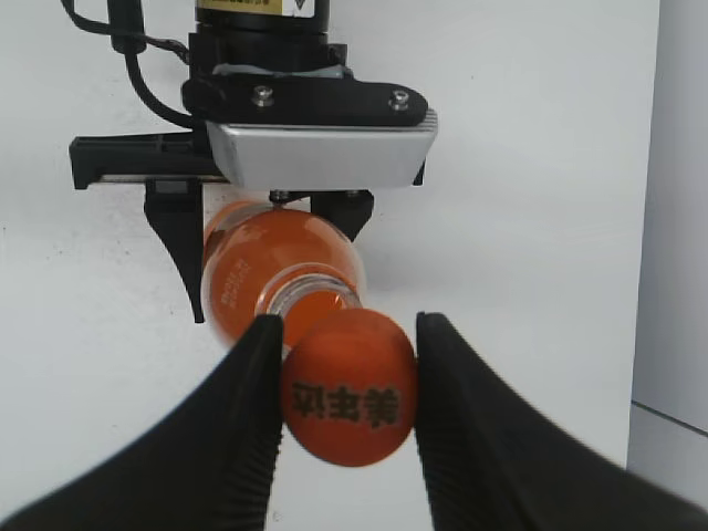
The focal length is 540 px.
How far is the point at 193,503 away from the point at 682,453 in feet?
1.851

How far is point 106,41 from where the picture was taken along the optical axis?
1.102 ft

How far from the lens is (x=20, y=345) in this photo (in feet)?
1.098

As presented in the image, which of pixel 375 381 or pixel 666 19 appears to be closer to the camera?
pixel 375 381

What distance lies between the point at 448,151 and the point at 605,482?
0.362 meters

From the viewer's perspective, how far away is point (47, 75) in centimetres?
32.9

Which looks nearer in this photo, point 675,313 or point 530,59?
point 530,59

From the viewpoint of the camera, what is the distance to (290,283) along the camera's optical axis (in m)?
0.169

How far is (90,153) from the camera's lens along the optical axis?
0.232 m

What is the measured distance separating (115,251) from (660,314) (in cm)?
45.8

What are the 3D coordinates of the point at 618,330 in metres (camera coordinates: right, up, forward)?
(0.222, -0.072, 0.463)

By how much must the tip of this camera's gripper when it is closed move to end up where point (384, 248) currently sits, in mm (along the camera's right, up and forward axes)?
(22, 23, 279)

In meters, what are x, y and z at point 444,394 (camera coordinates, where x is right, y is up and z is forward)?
(0.014, -0.025, 0.090)

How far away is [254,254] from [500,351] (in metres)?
0.300

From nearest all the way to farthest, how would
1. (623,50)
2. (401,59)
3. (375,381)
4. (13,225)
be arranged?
(375,381) < (13,225) < (401,59) < (623,50)

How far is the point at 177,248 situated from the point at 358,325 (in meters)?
0.160

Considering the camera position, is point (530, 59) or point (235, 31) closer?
point (235, 31)

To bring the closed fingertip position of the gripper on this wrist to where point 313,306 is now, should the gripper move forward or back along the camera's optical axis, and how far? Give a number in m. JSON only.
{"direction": "forward", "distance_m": 0.041}

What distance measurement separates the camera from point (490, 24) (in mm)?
412

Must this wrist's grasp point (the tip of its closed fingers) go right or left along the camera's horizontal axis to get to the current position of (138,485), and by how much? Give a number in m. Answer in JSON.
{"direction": "left", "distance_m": 0.024}

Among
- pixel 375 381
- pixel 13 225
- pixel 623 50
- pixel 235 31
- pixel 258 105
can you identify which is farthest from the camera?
pixel 623 50

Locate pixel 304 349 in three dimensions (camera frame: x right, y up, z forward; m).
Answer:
(-0.010, -0.020, 0.106)

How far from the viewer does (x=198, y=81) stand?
167mm

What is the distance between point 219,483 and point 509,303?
39.2cm

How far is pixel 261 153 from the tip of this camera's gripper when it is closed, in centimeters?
7.5

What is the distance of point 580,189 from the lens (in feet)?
1.454

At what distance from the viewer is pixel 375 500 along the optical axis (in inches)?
16.09
